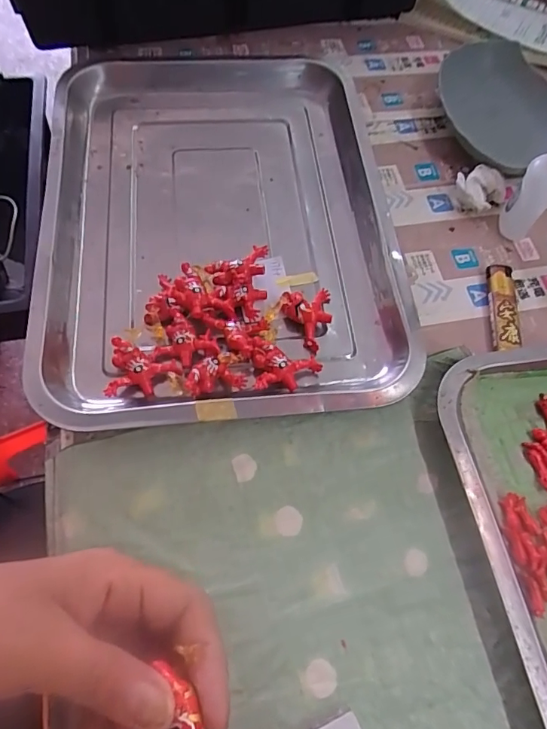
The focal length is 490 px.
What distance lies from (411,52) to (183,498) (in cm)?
49.3

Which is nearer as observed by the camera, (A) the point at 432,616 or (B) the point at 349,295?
(A) the point at 432,616

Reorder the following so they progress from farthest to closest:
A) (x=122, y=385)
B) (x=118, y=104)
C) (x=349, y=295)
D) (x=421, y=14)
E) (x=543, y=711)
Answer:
1. (x=421, y=14)
2. (x=118, y=104)
3. (x=349, y=295)
4. (x=122, y=385)
5. (x=543, y=711)

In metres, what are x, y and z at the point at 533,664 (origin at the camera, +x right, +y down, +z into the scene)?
(0.135, 0.155, 0.253)

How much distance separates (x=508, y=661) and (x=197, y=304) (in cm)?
27.9

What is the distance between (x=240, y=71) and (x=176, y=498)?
0.377 metres

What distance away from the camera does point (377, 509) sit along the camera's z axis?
0.995 feet

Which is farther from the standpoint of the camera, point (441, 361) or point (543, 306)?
point (543, 306)

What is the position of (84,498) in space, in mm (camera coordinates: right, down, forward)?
(-114, 81, 295)

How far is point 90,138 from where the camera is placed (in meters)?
0.418

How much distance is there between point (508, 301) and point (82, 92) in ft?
1.293

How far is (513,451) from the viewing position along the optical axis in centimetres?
32.1

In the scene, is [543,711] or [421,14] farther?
[421,14]

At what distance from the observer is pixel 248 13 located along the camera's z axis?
0.486 m

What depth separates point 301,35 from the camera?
1.663 feet

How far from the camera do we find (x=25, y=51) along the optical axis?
1765 mm

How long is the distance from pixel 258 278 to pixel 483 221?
201 millimetres

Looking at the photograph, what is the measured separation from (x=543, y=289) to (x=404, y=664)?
28.8 cm

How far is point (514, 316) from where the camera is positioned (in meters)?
0.359

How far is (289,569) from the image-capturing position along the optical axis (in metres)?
0.285

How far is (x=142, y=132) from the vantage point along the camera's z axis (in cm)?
43.1

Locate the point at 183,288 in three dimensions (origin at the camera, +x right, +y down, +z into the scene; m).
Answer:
(-0.061, -0.052, 0.334)

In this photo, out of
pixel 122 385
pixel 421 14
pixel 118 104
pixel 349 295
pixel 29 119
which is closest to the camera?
pixel 122 385
